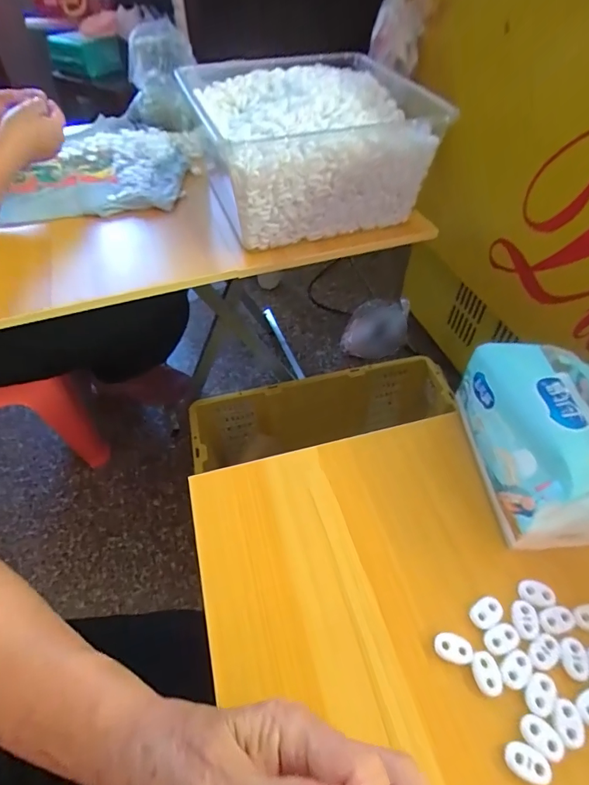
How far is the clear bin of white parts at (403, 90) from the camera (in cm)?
60.8
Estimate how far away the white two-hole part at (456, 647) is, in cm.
26.7
